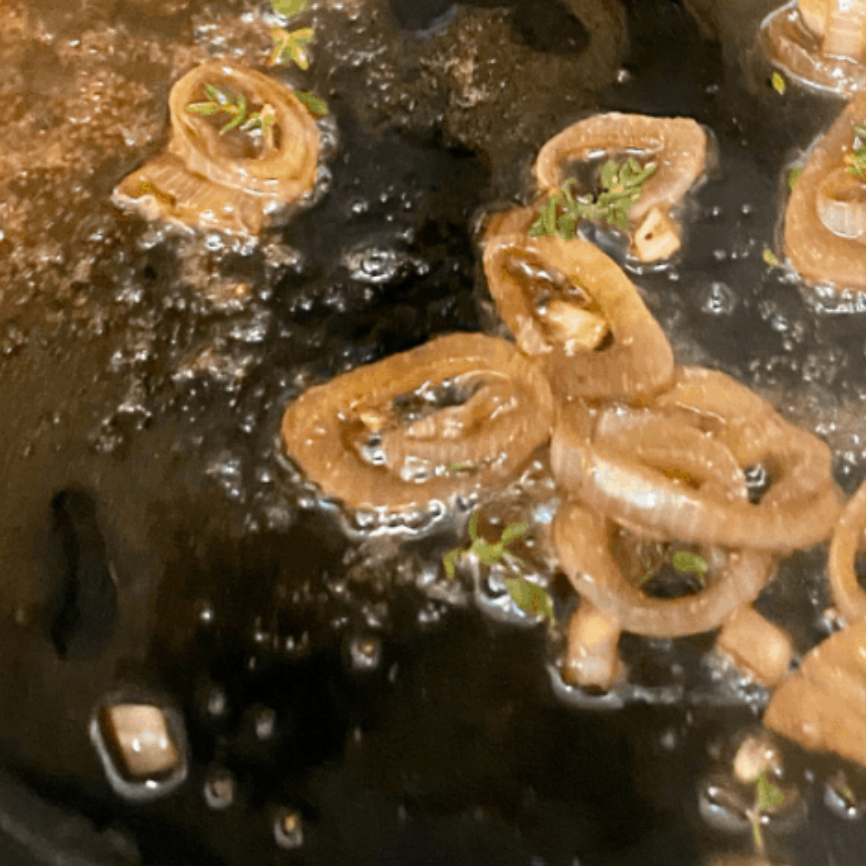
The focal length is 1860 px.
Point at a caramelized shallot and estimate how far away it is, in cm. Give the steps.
Position in the image: (421, 425)
Opposite edges: (290, 455), (549, 397)
Size in the image = sqrt((549 - 290)^2 + (455 - 397)^2) = 265 px
Real size ≈ 2.9 cm
Depth = focal length * real size / size in the image = 1860 * 2.9 / 265 = 20.4 cm
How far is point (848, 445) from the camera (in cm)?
20.5
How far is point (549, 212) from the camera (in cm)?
21.3
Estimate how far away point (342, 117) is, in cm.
22.6
